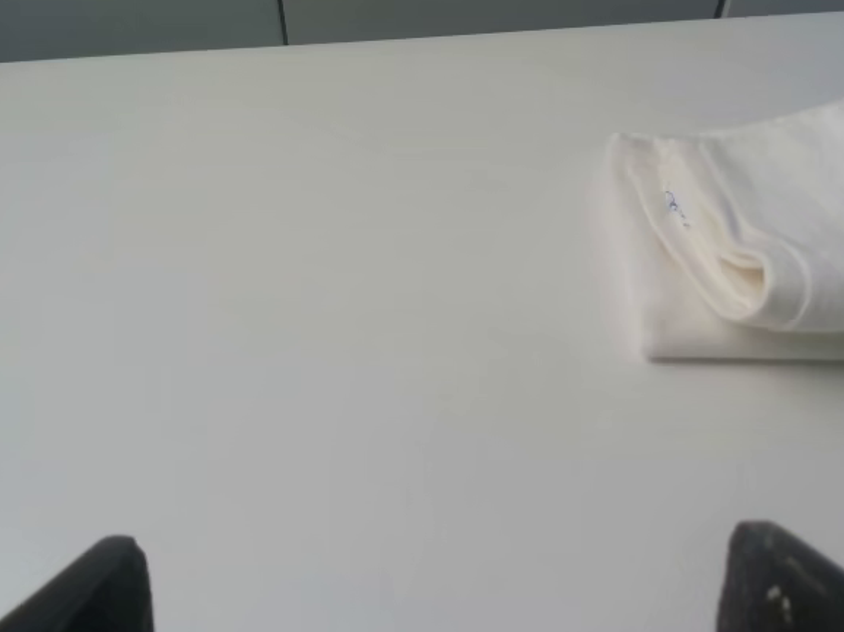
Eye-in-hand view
[request] Is the gap between the fingertips and the towel at (736, 219) smaller than 20 centimetres? (yes/no)
[reply] no
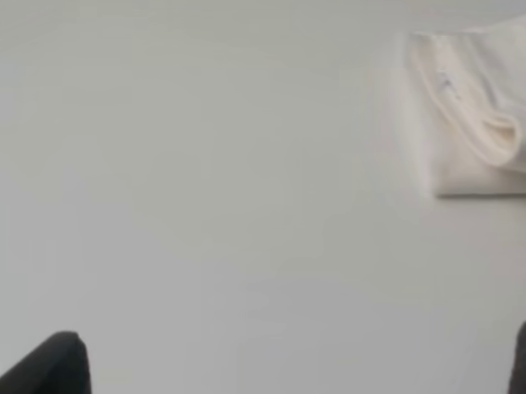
[request] Is the gap between the fingertips and the towel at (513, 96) smaller than 20 centimetres? (yes/no)
[reply] no
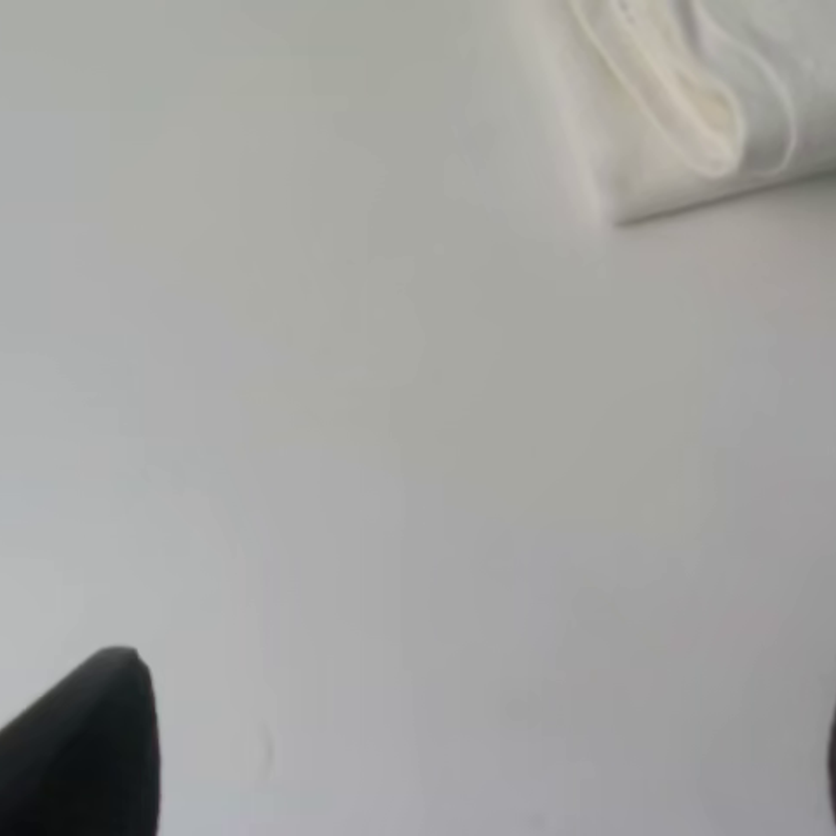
[request] Is the gap between the fingertips and the towel at (697, 100) smaller than 50 centimetres? (yes/no)
[reply] yes
